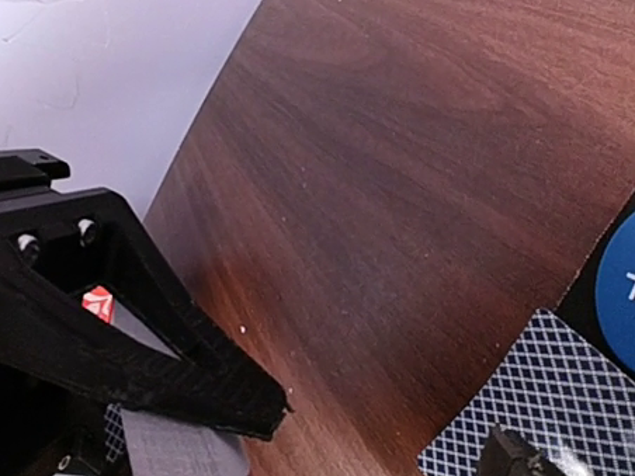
**Question:** What depth does the camera see pixel (468, 211) at? I need it in millimetres. Digits only.
**Answer:** 155

**Question:** What depth does the camera see pixel (408, 374) at? I need it in millimetres. Digits only.
**Answer:** 157

**Question:** What depth does the camera see pixel (297, 421) at? I need it in millimetres. Digits only.
**Answer:** 191

**Question:** What depth does the camera see pixel (235, 145) at? I need it in millimetres. Digits only.
**Answer:** 297

**Question:** What depth does the camera see pixel (592, 163) at? I need it in millimetres. Digits only.
**Answer:** 124

**Question:** What depth does the camera see pixel (503, 69) at? I need it in millimetres. Digits only.
**Answer:** 156

